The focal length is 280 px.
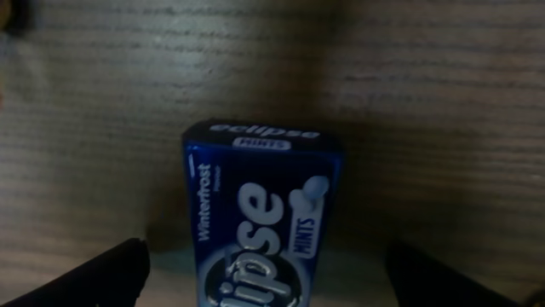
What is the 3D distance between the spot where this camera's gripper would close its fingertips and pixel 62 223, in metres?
0.077

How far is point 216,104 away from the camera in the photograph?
0.274 feet

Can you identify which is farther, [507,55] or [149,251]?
[149,251]

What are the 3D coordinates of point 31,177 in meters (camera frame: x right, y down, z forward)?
(-0.083, 0.007, 0.096)

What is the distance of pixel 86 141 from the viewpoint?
0.295ft

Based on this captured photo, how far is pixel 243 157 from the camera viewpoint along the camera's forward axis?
0.067 meters

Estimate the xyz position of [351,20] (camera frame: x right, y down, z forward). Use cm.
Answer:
(2.1, -3.6, 7.3)

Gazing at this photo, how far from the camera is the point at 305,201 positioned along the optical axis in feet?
0.227

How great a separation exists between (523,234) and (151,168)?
12.5cm

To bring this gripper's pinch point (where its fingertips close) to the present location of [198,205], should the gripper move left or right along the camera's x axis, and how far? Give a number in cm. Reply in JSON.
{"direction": "left", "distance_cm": 1.9}

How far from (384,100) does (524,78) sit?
37 millimetres

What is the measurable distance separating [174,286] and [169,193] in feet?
0.135

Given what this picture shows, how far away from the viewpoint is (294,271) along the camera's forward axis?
7.6cm

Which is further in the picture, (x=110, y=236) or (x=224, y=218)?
(x=110, y=236)

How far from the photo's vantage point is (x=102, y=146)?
9.0 centimetres

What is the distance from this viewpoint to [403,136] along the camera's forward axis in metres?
0.083

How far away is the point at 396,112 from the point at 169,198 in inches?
3.05

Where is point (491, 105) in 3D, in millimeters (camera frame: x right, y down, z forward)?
(63, -14, 78)

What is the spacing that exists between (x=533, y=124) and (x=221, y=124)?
0.294ft

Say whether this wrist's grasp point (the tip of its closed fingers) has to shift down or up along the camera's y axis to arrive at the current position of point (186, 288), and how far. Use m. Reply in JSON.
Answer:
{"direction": "down", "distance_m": 0.021}

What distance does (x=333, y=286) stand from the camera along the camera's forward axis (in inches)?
4.08

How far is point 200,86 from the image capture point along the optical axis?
8.2 centimetres

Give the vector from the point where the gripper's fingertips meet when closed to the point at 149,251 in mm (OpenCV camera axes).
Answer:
(-46, 5, 4)

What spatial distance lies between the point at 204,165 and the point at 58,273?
92mm
